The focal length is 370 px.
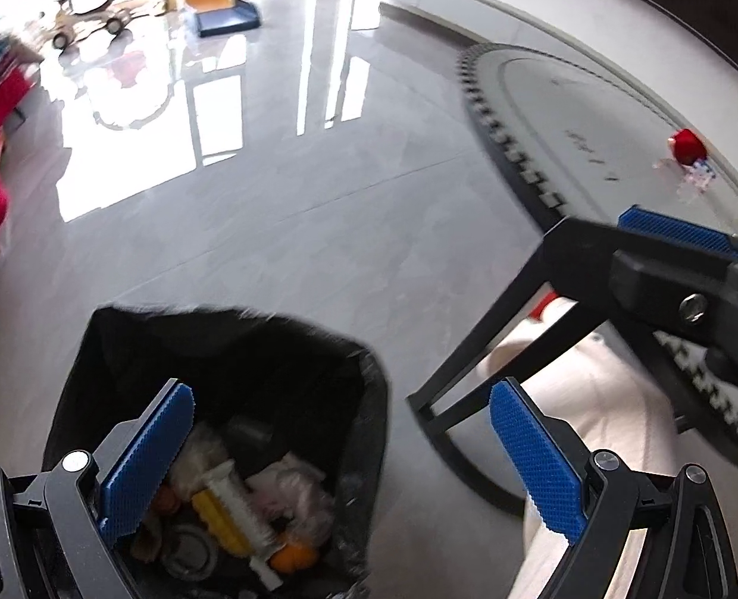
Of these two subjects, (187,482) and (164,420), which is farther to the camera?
(187,482)

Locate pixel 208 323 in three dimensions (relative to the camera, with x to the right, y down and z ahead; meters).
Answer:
(-0.160, 0.024, 0.342)

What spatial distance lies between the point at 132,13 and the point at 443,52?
6.836 ft

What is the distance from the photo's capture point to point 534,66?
17.90 inches

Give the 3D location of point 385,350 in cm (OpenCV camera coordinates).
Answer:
(2.8, 8.6, 61.6)

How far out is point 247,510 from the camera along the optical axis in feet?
1.256

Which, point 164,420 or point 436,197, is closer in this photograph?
point 164,420

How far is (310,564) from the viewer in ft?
1.209

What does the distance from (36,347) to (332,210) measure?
679mm

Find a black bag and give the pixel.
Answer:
(247, 350)

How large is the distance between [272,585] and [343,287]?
19.99 inches

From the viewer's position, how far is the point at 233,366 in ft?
1.244

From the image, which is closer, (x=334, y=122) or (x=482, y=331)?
(x=482, y=331)

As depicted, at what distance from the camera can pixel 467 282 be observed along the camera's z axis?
0.732 meters

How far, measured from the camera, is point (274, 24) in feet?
5.119

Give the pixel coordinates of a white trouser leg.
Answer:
[592, 422]

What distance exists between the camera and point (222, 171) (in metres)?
0.797

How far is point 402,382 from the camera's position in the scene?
1.933ft

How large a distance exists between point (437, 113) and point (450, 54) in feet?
2.753
